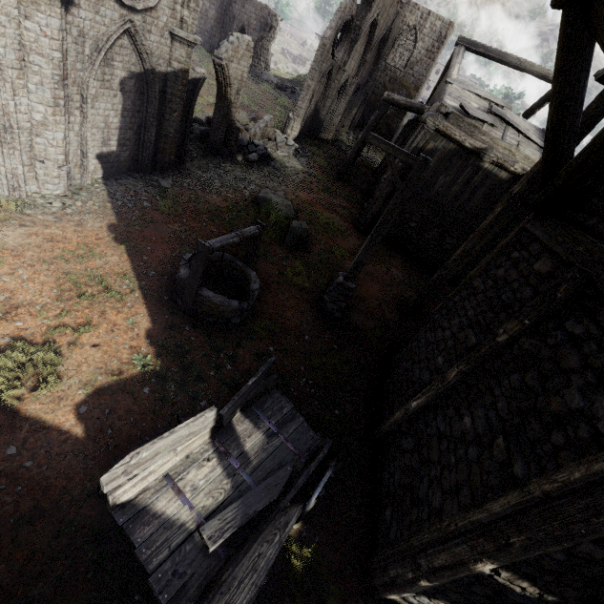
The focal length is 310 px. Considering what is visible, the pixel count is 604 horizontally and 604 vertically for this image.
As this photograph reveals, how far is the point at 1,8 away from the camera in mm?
5684

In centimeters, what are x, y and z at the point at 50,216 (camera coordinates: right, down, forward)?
(-627, -214, 762)

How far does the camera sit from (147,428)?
5.18 meters

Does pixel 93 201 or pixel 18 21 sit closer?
pixel 18 21

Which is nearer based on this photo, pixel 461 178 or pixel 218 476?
pixel 218 476

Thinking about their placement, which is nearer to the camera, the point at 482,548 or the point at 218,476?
the point at 482,548

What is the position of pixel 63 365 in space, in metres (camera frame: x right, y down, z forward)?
(-4.15, 1.11, 5.33)

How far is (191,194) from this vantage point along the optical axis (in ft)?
35.6

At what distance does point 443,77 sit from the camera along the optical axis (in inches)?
620

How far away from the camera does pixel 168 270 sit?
792 centimetres

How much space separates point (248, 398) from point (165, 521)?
1.92 metres

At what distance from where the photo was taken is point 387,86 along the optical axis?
97.1 feet

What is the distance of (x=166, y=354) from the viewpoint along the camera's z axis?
246 inches

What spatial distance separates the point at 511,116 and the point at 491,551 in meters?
15.0

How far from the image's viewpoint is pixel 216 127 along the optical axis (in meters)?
13.0

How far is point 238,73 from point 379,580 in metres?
15.8

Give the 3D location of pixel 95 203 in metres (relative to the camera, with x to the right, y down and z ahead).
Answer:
(-5.77, -2.75, 8.57)

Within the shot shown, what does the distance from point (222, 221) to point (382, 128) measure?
92.0ft

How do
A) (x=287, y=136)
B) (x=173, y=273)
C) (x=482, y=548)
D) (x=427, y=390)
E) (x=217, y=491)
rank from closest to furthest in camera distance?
(x=482, y=548) → (x=217, y=491) → (x=427, y=390) → (x=173, y=273) → (x=287, y=136)

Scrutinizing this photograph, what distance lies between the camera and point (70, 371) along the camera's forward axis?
17.5 ft

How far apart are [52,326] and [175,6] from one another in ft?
30.1

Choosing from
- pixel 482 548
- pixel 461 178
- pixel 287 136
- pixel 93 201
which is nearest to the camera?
pixel 482 548

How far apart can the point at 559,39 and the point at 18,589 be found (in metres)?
10.4
